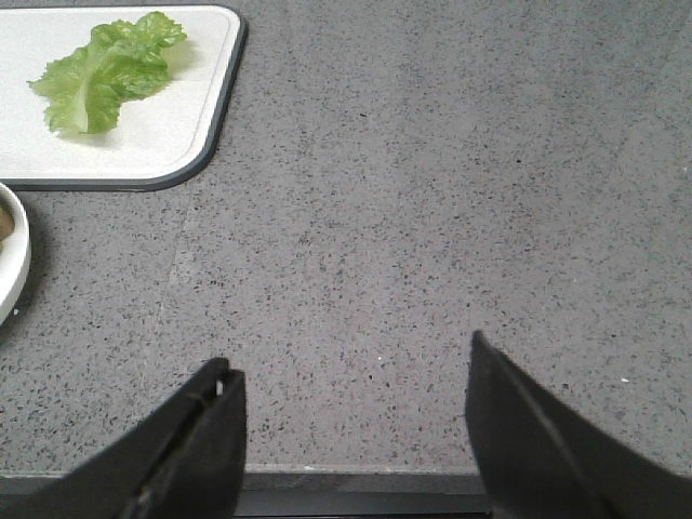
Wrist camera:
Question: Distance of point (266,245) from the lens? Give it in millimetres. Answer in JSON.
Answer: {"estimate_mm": 351}

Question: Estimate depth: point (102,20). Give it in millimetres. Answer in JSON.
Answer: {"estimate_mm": 523}

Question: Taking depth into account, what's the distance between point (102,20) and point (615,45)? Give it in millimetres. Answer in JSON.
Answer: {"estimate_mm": 478}

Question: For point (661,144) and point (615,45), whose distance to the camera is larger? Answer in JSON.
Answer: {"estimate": "point (615,45)"}

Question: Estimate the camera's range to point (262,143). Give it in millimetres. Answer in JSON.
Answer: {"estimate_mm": 413}

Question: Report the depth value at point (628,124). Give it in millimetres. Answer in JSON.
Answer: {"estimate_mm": 408}

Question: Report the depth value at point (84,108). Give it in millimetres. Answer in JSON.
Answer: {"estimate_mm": 400}

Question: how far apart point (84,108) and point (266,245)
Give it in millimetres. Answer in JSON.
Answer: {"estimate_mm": 181}

